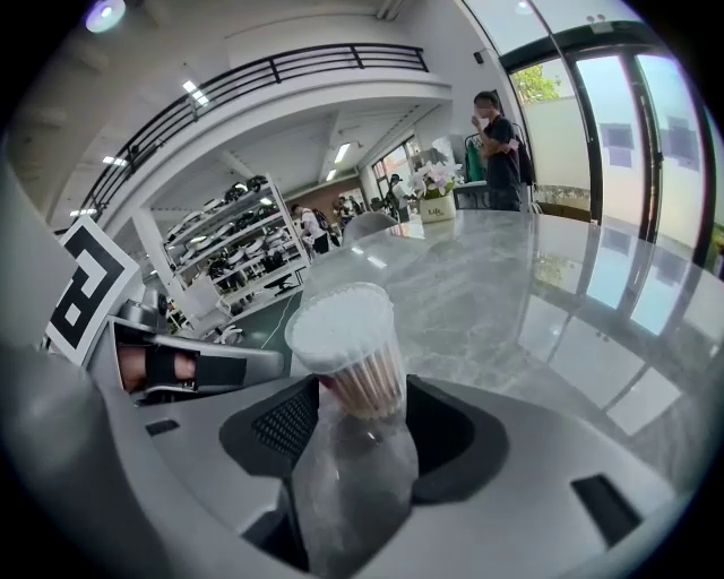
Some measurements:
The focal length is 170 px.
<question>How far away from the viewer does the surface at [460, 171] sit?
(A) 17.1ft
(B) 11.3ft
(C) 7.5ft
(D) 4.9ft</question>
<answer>C</answer>
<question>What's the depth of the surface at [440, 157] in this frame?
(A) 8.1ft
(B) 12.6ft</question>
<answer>A</answer>
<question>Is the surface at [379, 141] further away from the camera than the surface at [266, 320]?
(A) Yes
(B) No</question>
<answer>A</answer>
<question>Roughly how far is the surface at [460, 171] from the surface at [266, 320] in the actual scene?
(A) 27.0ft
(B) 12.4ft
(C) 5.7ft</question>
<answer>B</answer>
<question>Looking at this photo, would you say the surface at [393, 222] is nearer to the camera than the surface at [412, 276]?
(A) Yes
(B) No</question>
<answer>B</answer>
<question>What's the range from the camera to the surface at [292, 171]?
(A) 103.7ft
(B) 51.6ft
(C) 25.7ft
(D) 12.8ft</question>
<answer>D</answer>
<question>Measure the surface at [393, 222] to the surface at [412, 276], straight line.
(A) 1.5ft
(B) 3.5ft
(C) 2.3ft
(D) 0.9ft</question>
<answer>C</answer>
